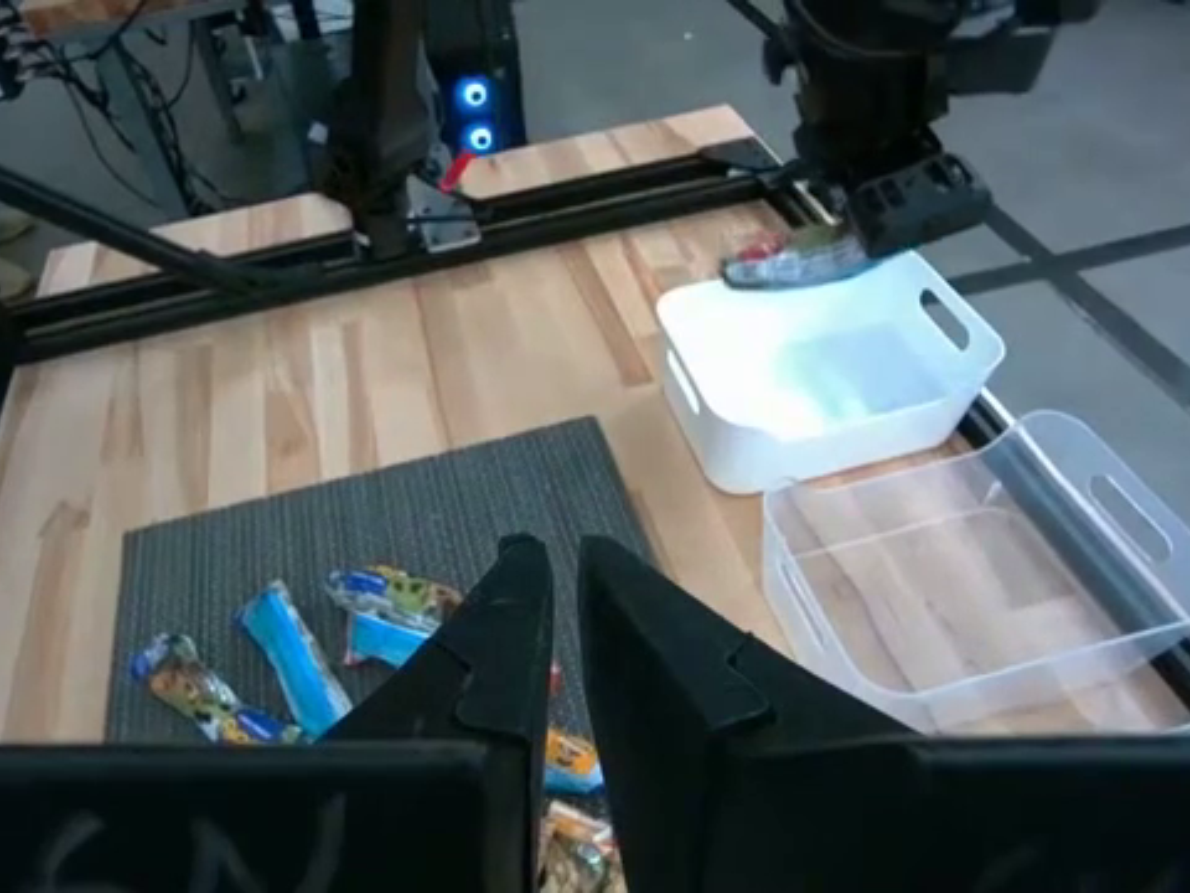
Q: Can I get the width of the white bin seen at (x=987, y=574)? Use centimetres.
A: 20.6 centimetres
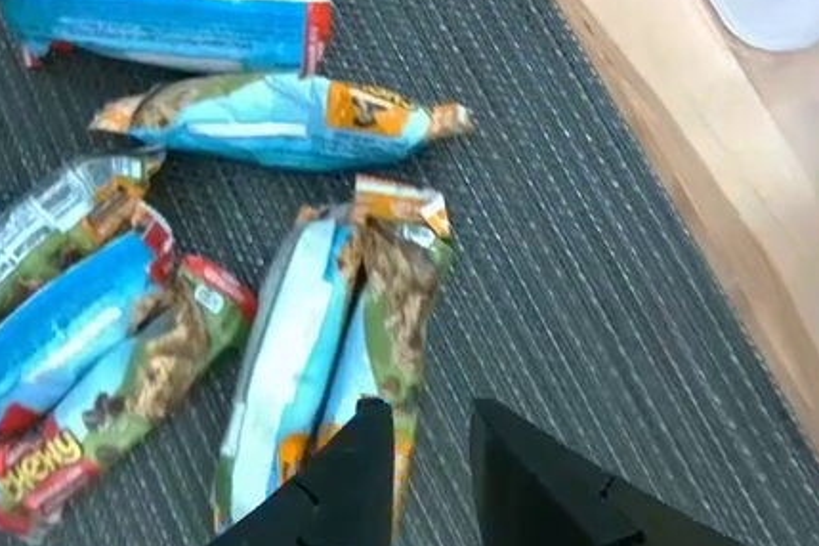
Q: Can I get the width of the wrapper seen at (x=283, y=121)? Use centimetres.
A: 3.4 centimetres
